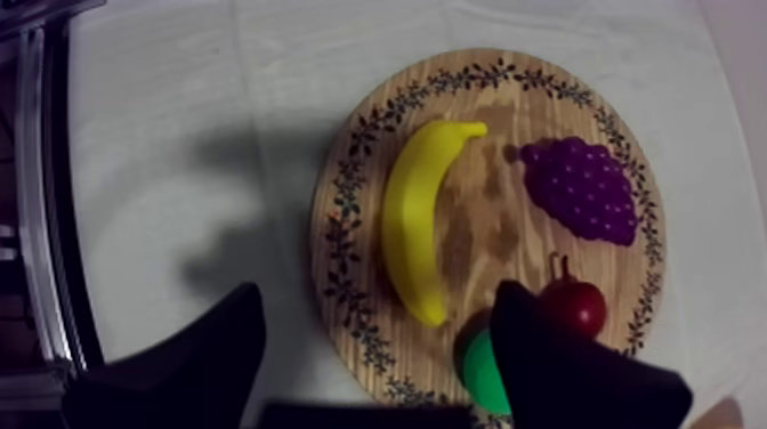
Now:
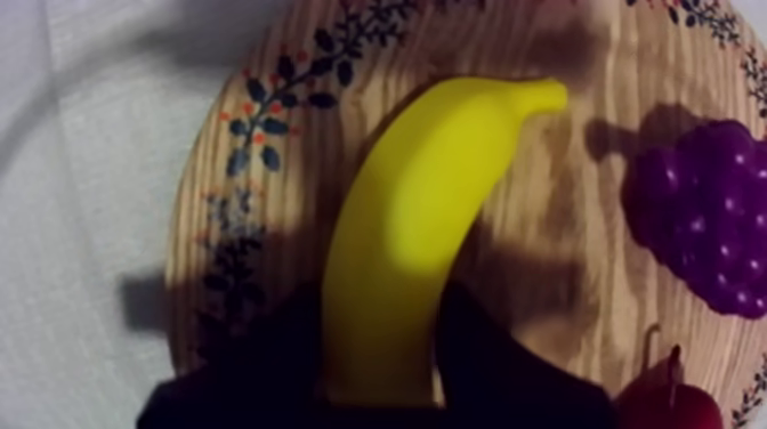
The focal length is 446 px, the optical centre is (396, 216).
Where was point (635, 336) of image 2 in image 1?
[543, 256]
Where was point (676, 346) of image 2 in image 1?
[565, 255]
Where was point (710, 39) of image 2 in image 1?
[572, 104]
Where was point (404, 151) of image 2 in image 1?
[425, 146]
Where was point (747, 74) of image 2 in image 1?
[598, 120]
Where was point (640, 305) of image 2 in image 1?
[543, 238]
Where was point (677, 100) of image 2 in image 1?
[554, 136]
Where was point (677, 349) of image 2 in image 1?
[565, 257]
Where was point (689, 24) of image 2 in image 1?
[559, 98]
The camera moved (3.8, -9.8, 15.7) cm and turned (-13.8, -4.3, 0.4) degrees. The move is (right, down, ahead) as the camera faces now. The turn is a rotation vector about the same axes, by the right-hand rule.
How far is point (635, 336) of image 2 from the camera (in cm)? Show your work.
In image 1: (543, 256)
Lens distortion: too large to triangulate
Depth by eye ≈ 16.1 cm
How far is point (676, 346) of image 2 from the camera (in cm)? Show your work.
In image 1: (565, 255)
Lens distortion: too large to triangulate
Depth by eye ≈ 14.5 cm
